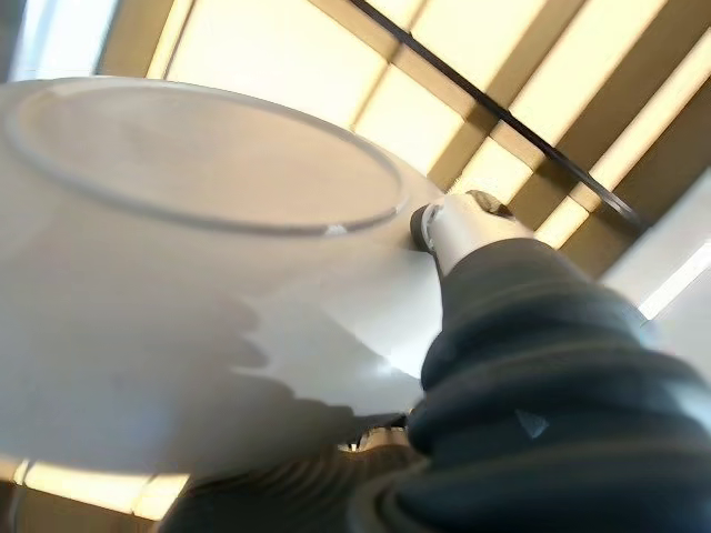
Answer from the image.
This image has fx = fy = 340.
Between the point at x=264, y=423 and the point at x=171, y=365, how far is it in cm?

around 2.3 cm

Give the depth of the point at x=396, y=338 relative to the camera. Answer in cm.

around 8.8 cm

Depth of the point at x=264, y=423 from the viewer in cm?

around 7.3 cm

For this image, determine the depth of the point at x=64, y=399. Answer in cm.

around 6.5 cm

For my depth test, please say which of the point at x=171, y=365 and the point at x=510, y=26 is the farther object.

the point at x=510, y=26

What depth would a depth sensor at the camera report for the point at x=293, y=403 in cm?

around 7.5 cm

